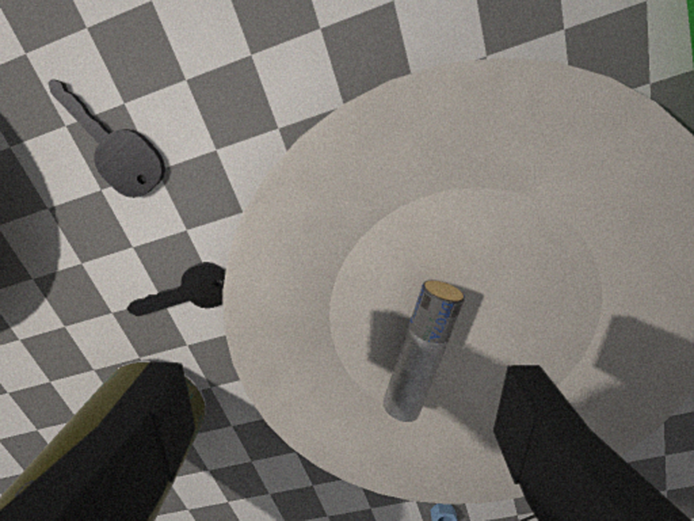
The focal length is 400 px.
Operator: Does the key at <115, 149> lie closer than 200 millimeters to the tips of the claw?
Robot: yep
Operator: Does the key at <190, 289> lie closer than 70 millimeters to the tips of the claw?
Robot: nope
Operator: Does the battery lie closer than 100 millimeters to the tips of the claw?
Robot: yep
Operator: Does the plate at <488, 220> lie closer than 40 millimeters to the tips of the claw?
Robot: nope
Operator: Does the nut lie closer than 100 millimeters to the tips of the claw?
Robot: nope
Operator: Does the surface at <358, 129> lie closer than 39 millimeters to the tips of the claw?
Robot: nope
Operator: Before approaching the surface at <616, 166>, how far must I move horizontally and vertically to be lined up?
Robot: 99 millimeters to the right; 50 millimeters up
